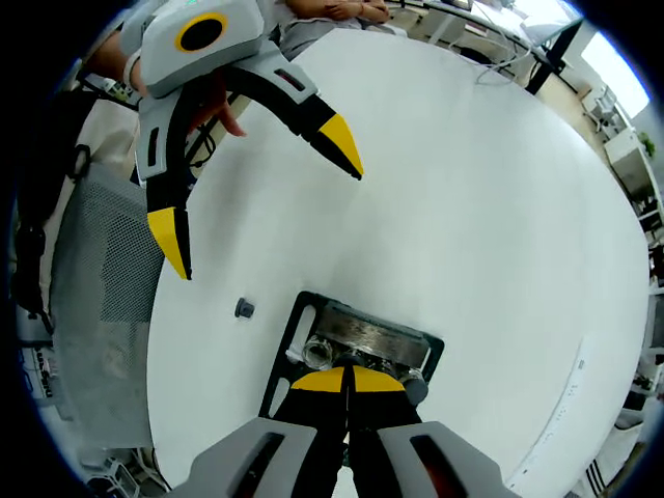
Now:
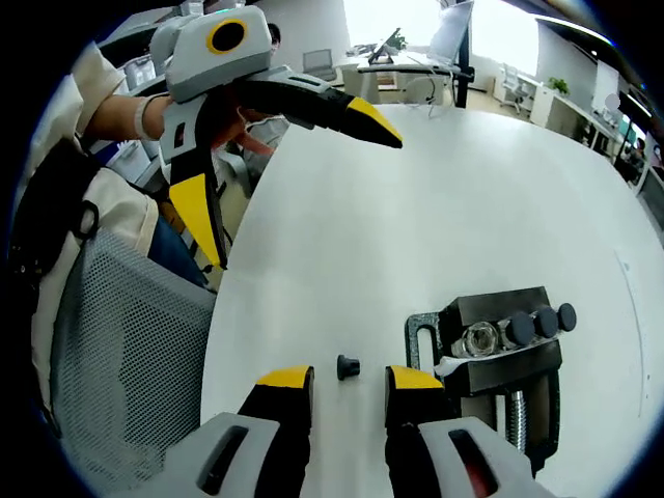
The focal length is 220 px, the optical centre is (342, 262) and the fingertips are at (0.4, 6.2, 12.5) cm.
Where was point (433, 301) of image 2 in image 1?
[330, 286]
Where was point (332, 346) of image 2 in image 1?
[241, 286]
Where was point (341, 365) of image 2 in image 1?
[239, 306]
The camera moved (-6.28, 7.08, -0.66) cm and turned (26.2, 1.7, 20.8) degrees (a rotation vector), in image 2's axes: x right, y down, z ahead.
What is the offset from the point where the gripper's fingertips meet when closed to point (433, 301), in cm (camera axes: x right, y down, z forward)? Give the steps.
In image 1: (330, 286)
Lens distortion: small
Corrected for the turn = (330, 286) rotated by (-26.2, -1.7, -20.8) degrees = (352, 404)
Disparity in y = 404 - 301 = 103 px
Pixels from centre = 404 - 262 = 142 px
Depth = (focal length · move down - pixels from centre · move ahead) / disparity = (220 · 7.08 - 142 · (-0.66)) / 103 = (1557.6 - (-93.72)) / 103 = 1651.32 / 103 = 16.0 cm
Right of the camera ≈ 7.1 cm
Down from the camera ≈ 3.0 cm
Offset = (right, down, depth) - fingertips = (7.1, 3.0, 16.0) - (0.4, 6.2, 12.5) = (6.7, -3.2, 3.5) cm
Between the fingers? no
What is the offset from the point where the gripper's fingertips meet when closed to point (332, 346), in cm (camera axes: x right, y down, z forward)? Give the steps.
In image 1: (241, 286)
Lens distortion: small
Corrected for the turn = (241, 286) rotated by (-26.2, -1.7, -20.8) degrees = (249, 449)
Disparity in y = 449 - 346 = 103 px
Pixels from centre = 449 - 262 = 187 px
Depth = (focal length · move down - pixels from centre · move ahead) / disparity = (220 · 7.08 - 187 · (-0.66)) / 103 = (1557.6 - (-123.42)) / 103 = 1681.02 / 103 = 16.3 cm
Right of the camera ≈ -0.8 cm
Down from the camera ≈ 6.5 cm
Offset = (right, down, depth) - fingertips = (-0.8, 6.5, 16.3) - (0.4, 6.2, 12.5) = (-1.2, 0.3, 3.8) cm
Between the fingers? no
